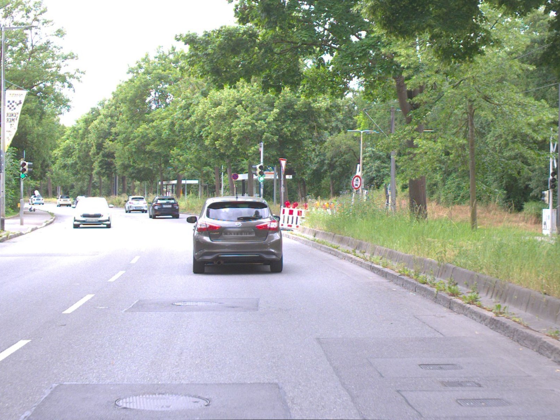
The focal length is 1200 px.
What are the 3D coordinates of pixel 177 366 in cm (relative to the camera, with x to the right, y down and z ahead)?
(-92, 140, 1077)

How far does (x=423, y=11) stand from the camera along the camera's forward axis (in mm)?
18280

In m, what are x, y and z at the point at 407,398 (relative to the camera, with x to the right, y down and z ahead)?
(0.96, 1.40, 9.01)

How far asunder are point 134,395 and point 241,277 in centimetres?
1376

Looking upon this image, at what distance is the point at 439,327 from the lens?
13.9 m

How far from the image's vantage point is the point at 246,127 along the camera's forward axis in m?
62.0

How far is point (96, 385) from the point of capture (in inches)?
386

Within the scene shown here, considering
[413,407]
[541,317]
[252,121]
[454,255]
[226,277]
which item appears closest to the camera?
[413,407]

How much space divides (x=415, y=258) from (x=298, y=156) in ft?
144

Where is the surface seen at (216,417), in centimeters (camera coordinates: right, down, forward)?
(-44, 140, 819)

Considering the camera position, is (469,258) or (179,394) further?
(469,258)

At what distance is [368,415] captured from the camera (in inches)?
331

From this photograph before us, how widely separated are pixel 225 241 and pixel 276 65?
12.3 meters

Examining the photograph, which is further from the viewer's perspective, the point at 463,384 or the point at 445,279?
the point at 445,279

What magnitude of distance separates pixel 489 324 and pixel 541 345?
92.3 inches

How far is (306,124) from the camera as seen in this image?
6249 cm

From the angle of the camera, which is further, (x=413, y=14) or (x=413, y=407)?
(x=413, y=14)

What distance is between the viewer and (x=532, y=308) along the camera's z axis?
1382cm

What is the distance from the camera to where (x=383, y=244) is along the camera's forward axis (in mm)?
26329

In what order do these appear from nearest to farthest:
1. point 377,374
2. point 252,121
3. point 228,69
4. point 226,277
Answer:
point 377,374 < point 226,277 < point 228,69 < point 252,121

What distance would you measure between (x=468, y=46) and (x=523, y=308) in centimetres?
770

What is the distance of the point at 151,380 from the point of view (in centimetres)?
993

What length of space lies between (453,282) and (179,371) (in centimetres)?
851
